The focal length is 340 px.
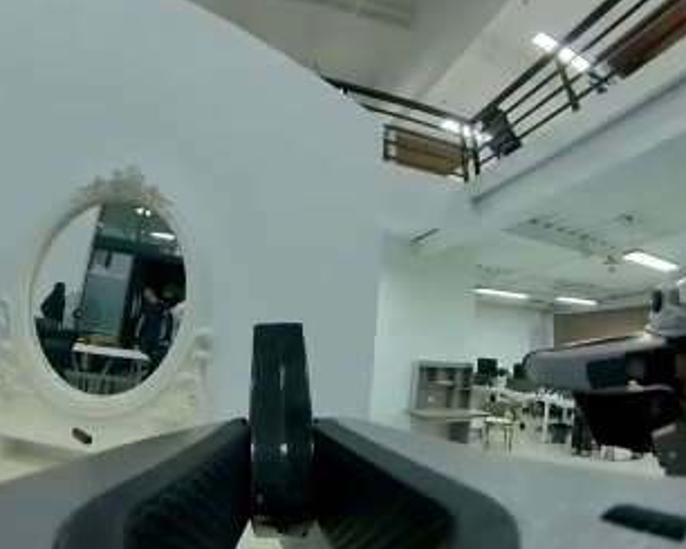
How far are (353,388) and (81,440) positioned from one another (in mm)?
781

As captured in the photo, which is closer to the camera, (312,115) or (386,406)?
(312,115)

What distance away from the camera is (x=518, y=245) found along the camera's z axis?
13.283ft

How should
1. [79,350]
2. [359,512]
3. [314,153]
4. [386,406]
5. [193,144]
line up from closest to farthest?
[359,512] → [79,350] → [193,144] → [314,153] → [386,406]

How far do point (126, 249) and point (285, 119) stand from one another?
701 millimetres

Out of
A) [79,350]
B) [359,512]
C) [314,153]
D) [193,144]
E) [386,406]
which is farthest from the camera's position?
[386,406]

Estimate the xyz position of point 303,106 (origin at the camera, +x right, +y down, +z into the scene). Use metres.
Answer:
(-0.128, -0.619, 1.151)

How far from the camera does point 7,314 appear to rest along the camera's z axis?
63.4 cm

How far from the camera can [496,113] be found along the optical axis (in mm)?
3384

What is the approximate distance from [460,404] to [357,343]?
3937mm

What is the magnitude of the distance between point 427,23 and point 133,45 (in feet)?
15.979

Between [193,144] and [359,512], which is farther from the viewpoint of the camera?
[193,144]

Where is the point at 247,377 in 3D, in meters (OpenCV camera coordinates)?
(-0.268, 0.303, 0.930)

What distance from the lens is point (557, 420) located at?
5.138m

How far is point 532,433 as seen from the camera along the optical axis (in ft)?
17.412

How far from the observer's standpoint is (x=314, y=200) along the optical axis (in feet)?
3.608

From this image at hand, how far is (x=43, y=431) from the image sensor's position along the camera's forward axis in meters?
0.610

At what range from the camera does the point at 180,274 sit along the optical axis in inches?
34.95

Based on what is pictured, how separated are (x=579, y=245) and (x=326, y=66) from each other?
4675mm

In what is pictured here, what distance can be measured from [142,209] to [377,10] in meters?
5.204

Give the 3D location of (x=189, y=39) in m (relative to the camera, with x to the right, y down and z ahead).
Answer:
(-0.555, -0.913, 1.032)

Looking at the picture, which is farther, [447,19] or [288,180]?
[447,19]

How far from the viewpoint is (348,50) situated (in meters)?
4.915
